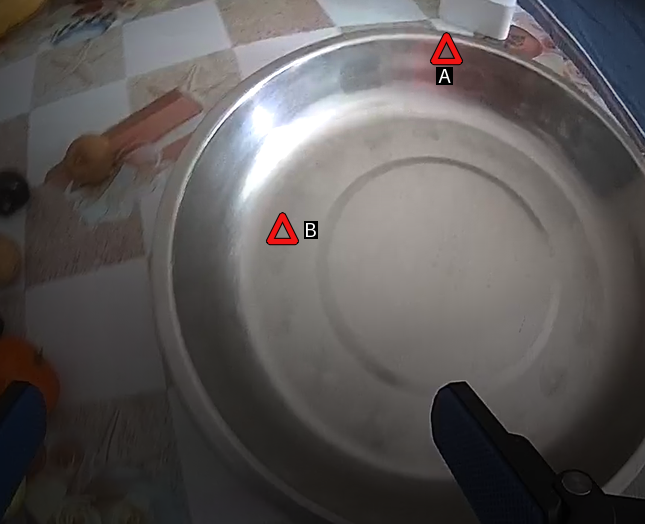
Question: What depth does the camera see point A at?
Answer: 21.4cm

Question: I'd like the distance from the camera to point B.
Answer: 20.1cm

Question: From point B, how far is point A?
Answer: 12.8cm

